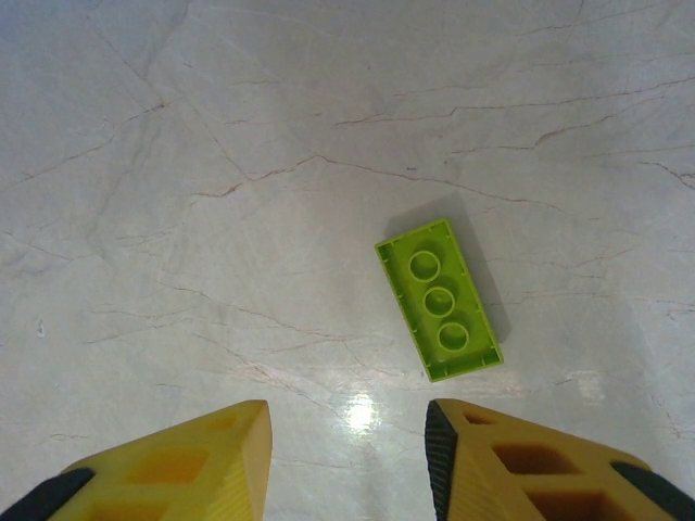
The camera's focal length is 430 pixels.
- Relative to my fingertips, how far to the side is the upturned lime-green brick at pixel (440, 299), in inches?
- 1.5 inches right
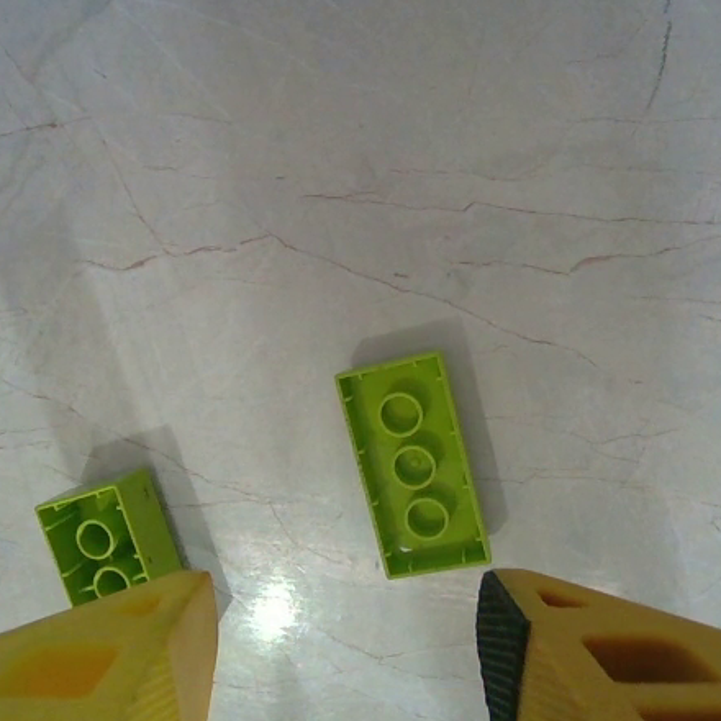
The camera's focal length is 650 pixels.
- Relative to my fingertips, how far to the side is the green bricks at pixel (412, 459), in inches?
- 0.8 inches right
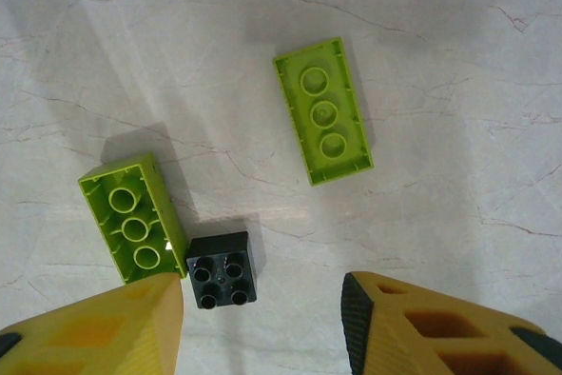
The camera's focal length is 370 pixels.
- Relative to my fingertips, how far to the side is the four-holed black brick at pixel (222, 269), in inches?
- 0.8 inches left
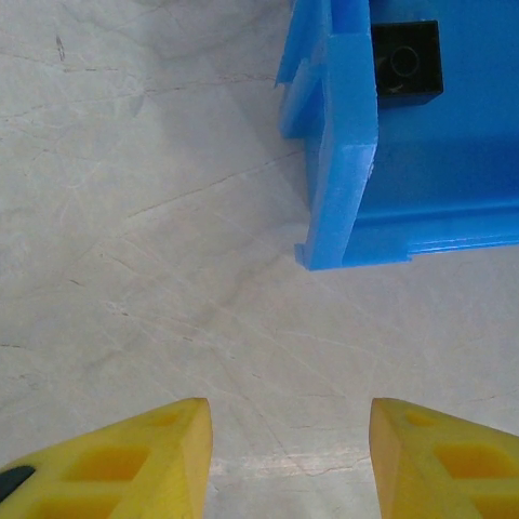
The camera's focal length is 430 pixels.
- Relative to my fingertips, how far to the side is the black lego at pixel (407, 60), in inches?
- 2.1 inches right
